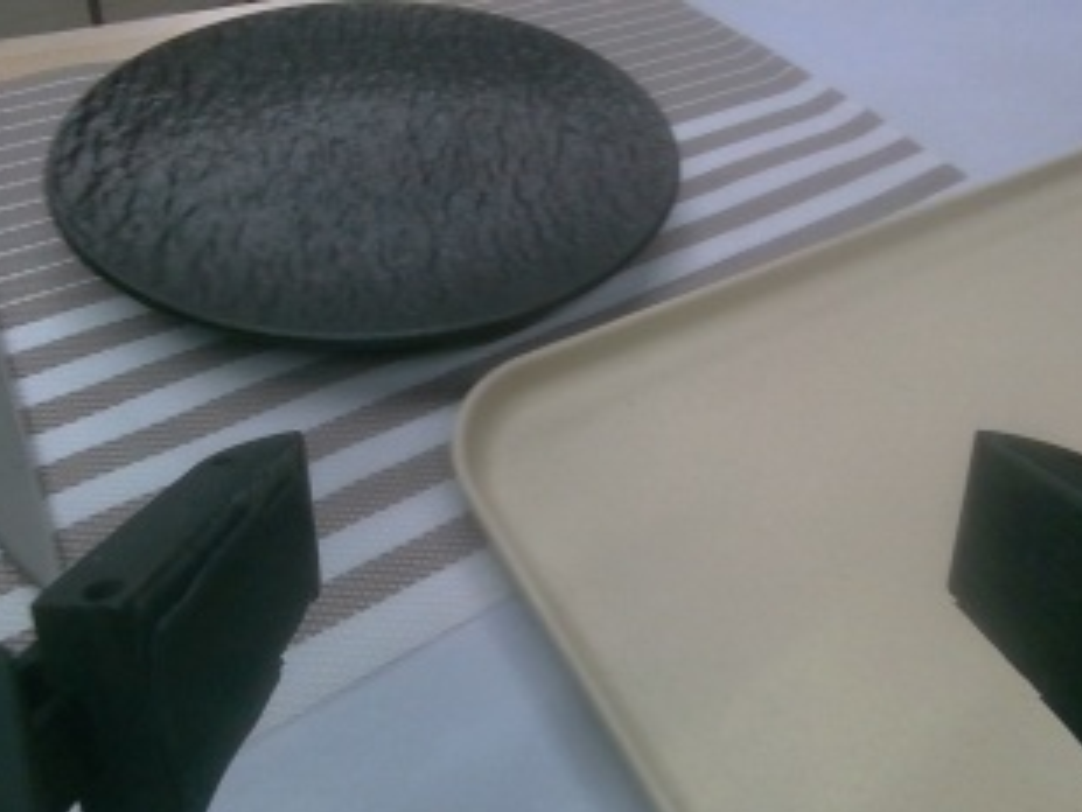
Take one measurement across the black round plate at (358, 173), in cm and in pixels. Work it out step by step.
Actual size ~ 20.3 cm
Edges: (47, 175), (677, 175)
Size in the image = 677 - 47 = 630 px
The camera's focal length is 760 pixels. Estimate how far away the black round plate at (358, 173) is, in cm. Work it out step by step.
Distance from the camera = focal length * actual size / size in the image = 760 * 20.3 / 630 = 24.5 cm
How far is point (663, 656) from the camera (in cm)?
17.4
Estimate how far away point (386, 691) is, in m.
0.167
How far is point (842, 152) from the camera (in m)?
0.322
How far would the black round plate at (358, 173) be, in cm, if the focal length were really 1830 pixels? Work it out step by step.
Distance from the camera = focal length * actual size / size in the image = 1830 * 20.3 / 630 = 59.0 cm
